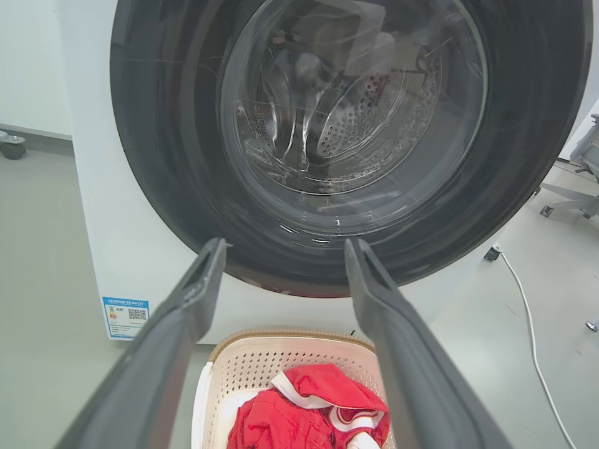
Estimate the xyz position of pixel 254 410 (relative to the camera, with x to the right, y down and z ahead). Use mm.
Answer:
(-63, 267, 418)

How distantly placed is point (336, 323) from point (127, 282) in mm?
338

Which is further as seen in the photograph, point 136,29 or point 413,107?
point 413,107

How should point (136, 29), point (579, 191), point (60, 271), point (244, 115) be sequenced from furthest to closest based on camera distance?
1. point (579, 191)
2. point (60, 271)
3. point (244, 115)
4. point (136, 29)

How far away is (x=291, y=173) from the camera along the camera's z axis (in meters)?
0.390

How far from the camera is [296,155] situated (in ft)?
1.254

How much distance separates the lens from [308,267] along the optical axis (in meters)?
0.398

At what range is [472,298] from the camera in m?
0.940

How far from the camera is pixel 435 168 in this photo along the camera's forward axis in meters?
0.389

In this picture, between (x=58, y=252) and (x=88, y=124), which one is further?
(x=58, y=252)

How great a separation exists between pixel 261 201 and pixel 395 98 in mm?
194

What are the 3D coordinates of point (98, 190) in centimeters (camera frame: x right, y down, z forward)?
(-23.4, -4.0, 34.3)

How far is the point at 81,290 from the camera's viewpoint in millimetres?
566

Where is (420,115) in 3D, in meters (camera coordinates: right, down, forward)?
(0.141, -0.127, 0.364)

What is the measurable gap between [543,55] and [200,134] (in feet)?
1.074

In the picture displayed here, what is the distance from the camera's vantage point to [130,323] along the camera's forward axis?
487mm

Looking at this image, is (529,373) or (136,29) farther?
(529,373)

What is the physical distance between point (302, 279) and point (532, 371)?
2.488ft

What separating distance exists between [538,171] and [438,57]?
0.548ft

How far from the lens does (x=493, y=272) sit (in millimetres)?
1100

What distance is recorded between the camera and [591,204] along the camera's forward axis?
5.998 feet

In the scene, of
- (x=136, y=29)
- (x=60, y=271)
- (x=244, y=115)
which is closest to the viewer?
(x=136, y=29)

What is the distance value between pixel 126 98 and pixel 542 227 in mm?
1983
